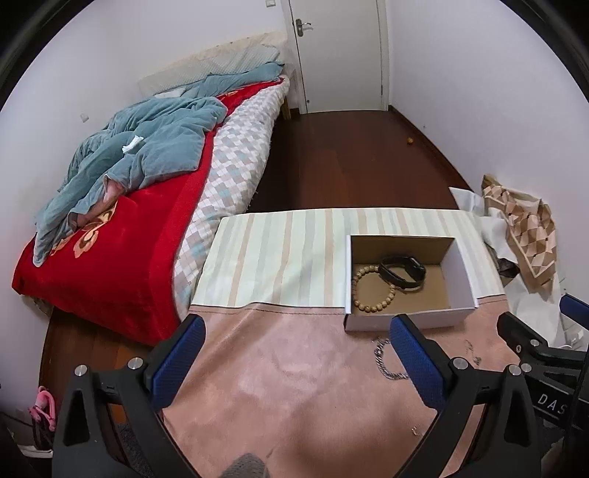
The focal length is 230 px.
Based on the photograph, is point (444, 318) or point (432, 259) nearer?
point (444, 318)

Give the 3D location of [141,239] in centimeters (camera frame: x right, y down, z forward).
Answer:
(-32.4, -2.1, 39.0)

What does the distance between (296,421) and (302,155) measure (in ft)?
4.917

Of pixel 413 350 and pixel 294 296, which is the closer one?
pixel 413 350

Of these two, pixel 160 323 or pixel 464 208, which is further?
pixel 464 208

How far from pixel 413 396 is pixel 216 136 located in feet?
2.858

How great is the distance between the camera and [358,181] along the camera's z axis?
3.956ft

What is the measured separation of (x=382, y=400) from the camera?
23.2cm

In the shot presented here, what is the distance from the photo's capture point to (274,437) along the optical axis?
218mm

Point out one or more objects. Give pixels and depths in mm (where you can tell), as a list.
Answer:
- red blanket (110, 257): 380 mm
- closed door (339, 55)

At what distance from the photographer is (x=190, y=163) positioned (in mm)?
538

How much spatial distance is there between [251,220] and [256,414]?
1.193ft

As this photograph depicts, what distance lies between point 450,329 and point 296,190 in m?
1.071

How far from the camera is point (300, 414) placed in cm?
23.6

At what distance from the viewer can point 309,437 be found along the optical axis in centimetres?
21.5

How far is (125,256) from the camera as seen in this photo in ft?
1.224

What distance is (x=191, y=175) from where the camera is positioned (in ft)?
1.738

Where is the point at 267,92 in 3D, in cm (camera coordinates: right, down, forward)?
(-17.5, -95.1, 111.9)
